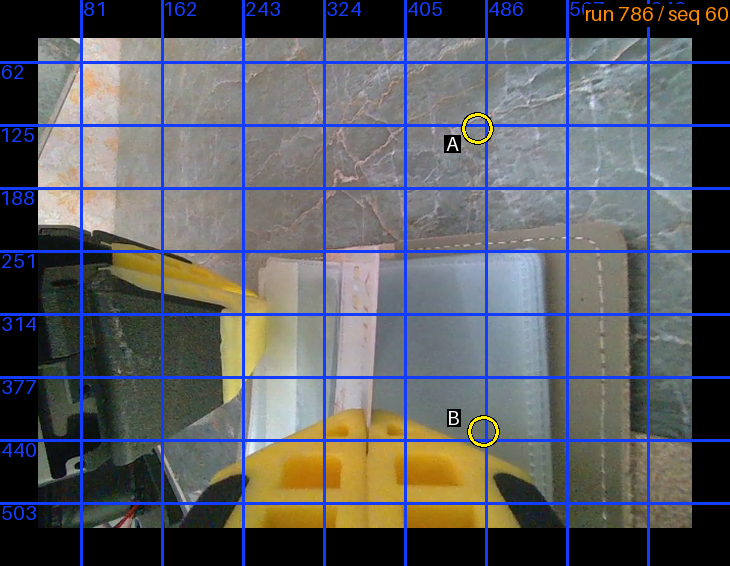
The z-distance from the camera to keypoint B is 0.097 m.
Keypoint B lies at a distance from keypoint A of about 0.076 m.
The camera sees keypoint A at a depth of 0.102 m.
